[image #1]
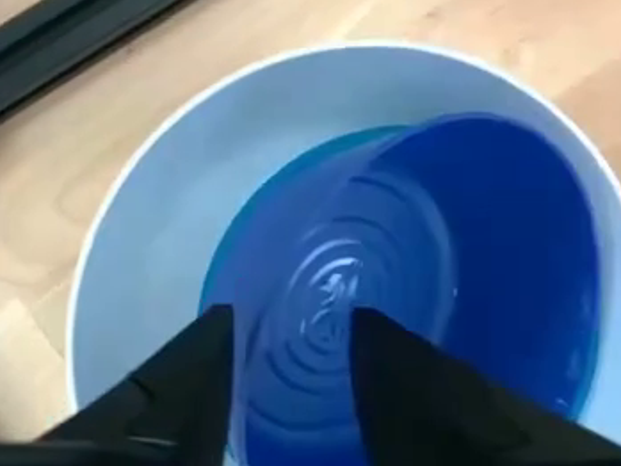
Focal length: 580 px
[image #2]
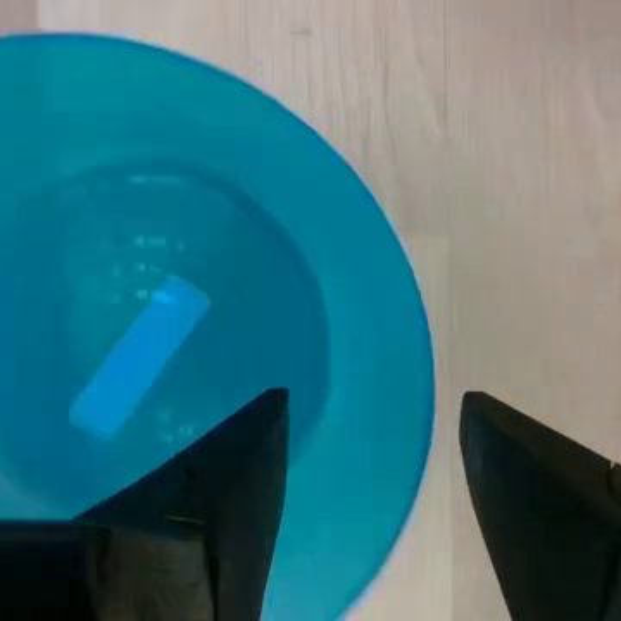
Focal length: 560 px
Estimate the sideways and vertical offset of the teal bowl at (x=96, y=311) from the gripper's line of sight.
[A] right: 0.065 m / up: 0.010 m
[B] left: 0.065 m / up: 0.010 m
[B]
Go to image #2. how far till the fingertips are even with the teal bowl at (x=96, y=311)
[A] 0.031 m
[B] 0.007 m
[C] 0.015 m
[A]
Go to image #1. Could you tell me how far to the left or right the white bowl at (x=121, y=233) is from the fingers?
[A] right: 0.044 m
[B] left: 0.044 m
[B]
